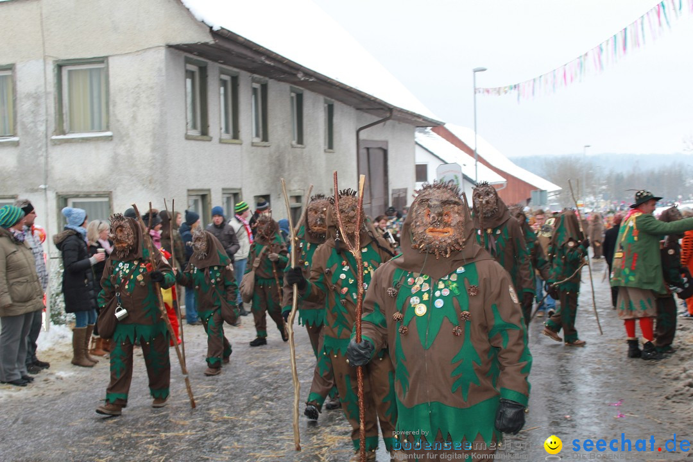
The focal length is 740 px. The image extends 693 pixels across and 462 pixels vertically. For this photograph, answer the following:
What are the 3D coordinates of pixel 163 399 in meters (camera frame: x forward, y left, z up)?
(7.65, 1.89, -1.75)

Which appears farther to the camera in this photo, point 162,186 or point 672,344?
point 162,186

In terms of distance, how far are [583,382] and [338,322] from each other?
3437 millimetres

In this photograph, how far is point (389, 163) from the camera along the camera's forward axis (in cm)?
2819

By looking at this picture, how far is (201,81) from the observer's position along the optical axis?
48.4 ft

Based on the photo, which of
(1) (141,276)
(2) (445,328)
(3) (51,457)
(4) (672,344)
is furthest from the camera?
(4) (672,344)

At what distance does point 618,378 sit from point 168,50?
9.49 m

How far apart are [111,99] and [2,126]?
2853mm

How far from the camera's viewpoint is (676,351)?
29.8 feet

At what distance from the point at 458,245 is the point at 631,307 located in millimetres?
5337

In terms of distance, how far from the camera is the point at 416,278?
4.21m

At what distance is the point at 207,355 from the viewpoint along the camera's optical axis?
30.4 feet

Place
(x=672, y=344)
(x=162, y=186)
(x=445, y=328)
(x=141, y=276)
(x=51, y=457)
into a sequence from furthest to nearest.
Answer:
1. (x=162, y=186)
2. (x=672, y=344)
3. (x=141, y=276)
4. (x=51, y=457)
5. (x=445, y=328)

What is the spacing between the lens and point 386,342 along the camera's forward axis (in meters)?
4.46

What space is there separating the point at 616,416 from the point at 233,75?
11.5 m

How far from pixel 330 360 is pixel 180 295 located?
7.52 m

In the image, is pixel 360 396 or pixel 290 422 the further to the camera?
pixel 290 422

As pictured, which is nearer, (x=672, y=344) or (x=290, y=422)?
(x=290, y=422)

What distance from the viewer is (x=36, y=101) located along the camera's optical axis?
14.4 m

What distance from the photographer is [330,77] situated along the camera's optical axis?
1839 centimetres

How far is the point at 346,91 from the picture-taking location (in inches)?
783

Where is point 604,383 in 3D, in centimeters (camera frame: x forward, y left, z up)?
(795, -278, -164)

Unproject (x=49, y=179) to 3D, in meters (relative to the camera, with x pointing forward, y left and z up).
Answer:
(14.23, 5.74, 1.00)
